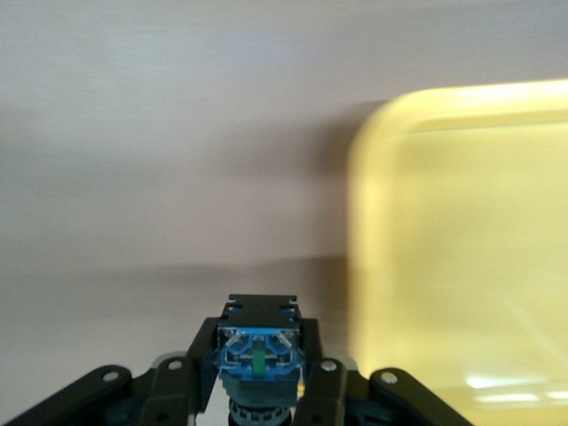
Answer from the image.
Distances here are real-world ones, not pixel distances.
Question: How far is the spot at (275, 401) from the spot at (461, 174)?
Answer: approx. 16.4 centimeters

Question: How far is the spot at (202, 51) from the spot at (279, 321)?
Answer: approx. 14.6 centimeters

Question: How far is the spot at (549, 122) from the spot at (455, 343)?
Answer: approx. 15.8 centimeters

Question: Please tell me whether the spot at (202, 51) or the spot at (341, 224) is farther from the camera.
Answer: the spot at (341, 224)

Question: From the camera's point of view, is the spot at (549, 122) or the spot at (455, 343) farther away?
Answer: the spot at (455, 343)

